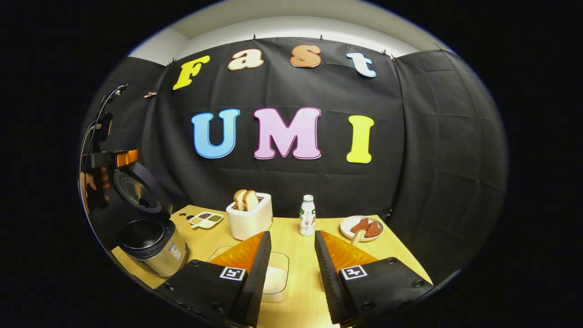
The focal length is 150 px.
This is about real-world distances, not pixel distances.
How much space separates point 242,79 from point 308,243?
1050 millimetres

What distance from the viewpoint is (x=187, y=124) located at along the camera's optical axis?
719 millimetres

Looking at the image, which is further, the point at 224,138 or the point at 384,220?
the point at 384,220

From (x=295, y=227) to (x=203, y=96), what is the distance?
102.3cm

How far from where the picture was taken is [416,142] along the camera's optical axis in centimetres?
69.7

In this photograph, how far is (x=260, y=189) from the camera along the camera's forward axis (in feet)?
2.642

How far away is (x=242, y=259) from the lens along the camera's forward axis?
0.083 metres

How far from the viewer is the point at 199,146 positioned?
0.749m

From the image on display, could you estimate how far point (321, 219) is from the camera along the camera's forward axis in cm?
70.6

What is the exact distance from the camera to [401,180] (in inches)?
31.66

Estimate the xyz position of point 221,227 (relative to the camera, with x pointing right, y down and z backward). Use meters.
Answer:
(-0.337, 0.325, -0.589)

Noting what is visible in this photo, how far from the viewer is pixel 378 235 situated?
473 millimetres

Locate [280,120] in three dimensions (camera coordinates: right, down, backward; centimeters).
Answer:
(-6.3, -29.2, -76.0)

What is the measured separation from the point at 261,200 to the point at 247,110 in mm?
557

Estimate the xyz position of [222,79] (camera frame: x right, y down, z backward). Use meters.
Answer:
(-0.444, -0.636, -0.704)

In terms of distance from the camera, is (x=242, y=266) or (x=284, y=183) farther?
(x=284, y=183)

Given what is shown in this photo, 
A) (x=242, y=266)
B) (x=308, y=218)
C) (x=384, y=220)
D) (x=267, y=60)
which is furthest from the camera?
(x=384, y=220)

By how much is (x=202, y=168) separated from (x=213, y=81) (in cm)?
64.7

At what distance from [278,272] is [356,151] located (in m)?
0.770

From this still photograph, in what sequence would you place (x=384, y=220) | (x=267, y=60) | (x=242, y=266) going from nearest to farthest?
(x=242, y=266) → (x=267, y=60) → (x=384, y=220)

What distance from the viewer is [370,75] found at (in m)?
0.720

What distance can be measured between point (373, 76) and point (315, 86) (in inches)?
18.74
